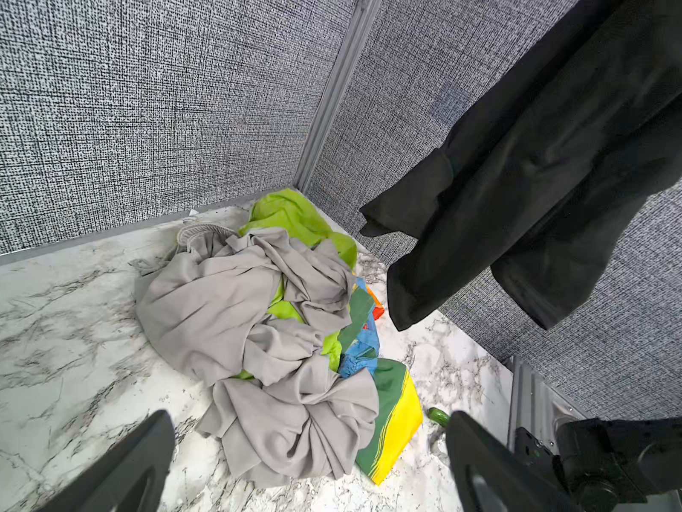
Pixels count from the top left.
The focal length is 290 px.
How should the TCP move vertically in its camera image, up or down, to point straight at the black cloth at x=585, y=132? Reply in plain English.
Needs to go up.
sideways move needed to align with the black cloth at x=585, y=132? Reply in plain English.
8.1 inches right, roughly.
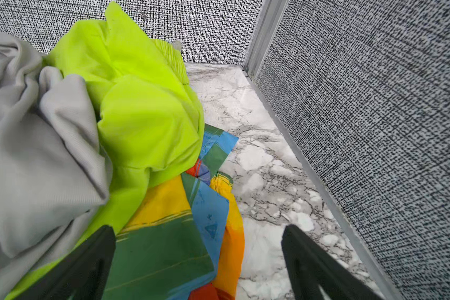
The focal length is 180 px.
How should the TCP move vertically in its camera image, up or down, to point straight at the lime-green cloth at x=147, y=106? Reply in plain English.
Needs to go up.
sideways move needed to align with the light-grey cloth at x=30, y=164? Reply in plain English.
3.5 inches left, roughly.
